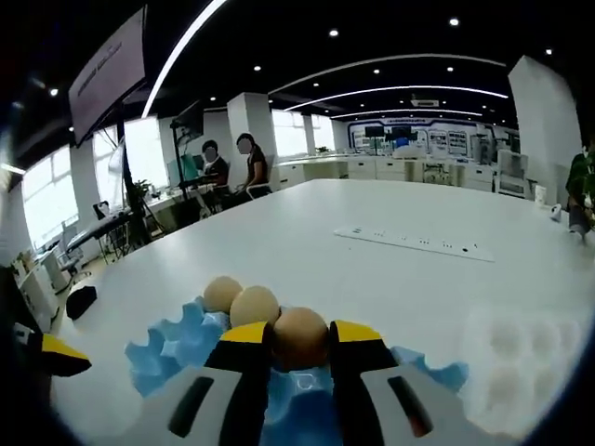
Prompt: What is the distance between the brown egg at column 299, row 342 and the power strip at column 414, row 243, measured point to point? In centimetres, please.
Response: 27.4

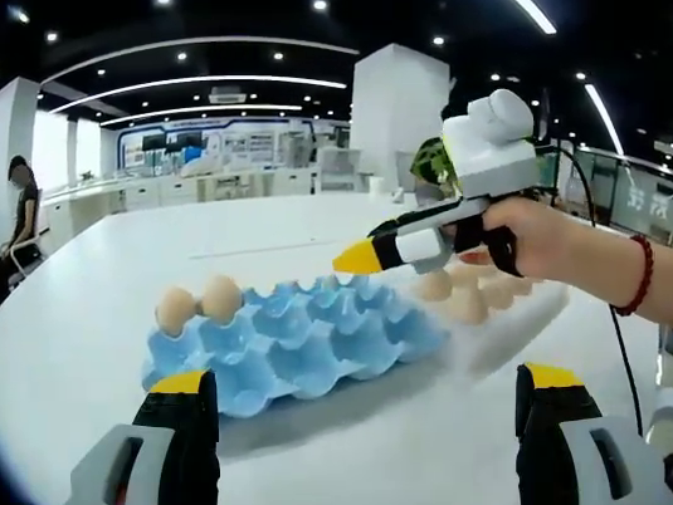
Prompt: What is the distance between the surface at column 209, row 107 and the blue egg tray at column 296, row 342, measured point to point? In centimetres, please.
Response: 686.6

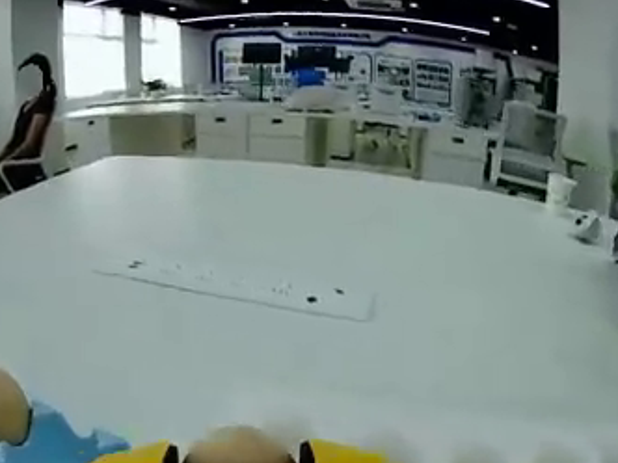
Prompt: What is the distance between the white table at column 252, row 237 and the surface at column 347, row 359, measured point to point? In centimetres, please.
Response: 26.3

